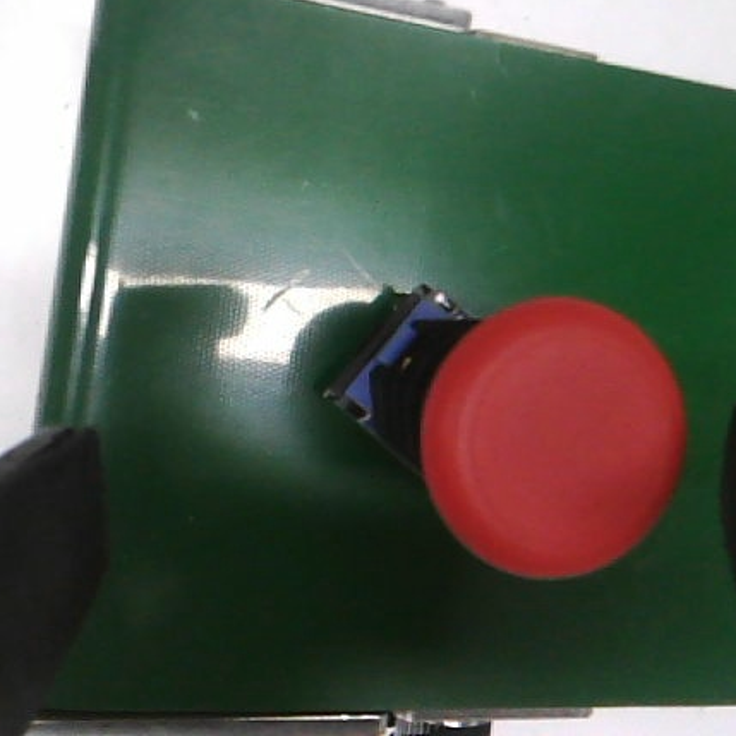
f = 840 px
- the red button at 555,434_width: 0.04 m.
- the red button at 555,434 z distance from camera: 0.11 m.
